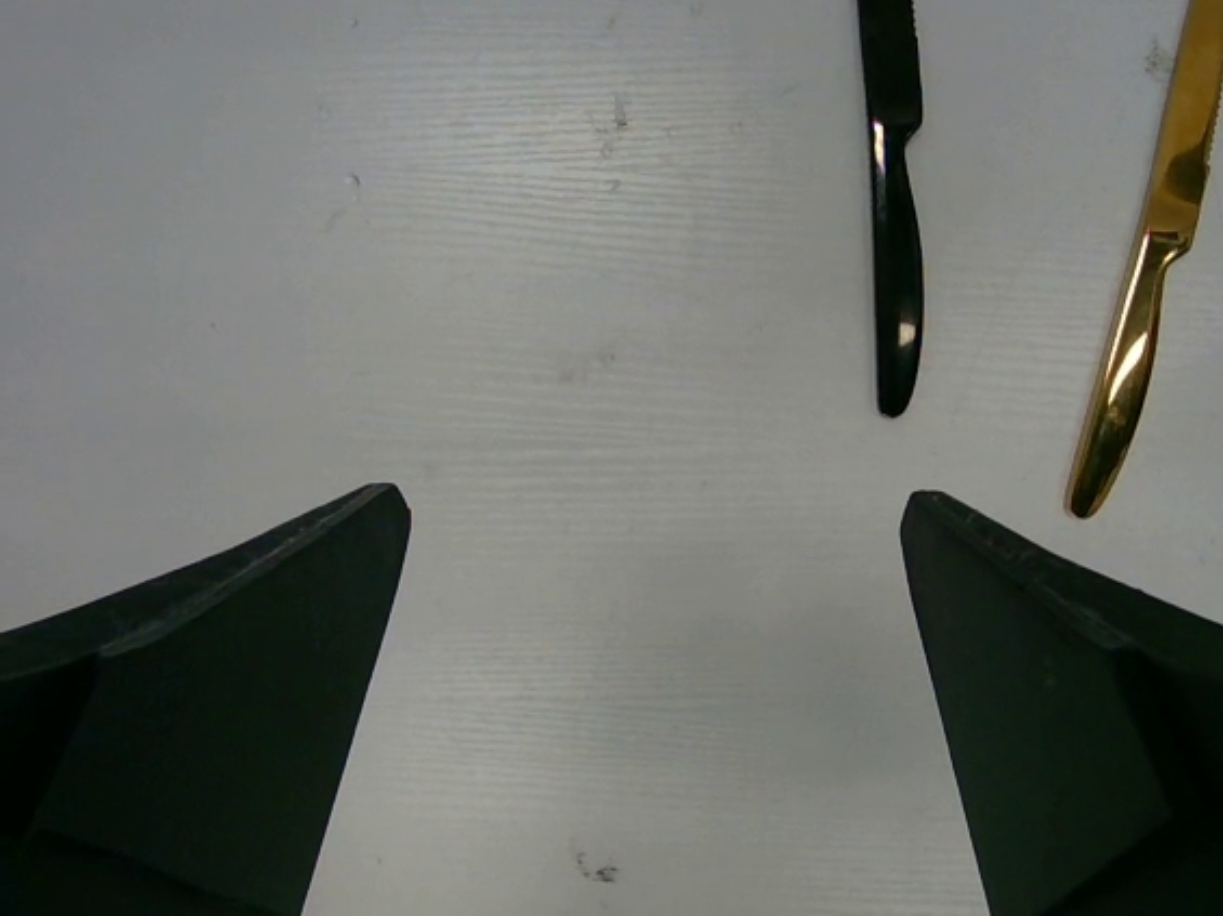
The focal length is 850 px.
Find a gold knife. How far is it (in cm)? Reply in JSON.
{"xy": [1152, 247], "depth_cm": 29.8}
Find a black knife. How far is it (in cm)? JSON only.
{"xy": [886, 204], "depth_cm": 29.6}
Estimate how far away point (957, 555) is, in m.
0.12
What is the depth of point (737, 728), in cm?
31.0
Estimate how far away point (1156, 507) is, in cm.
30.5
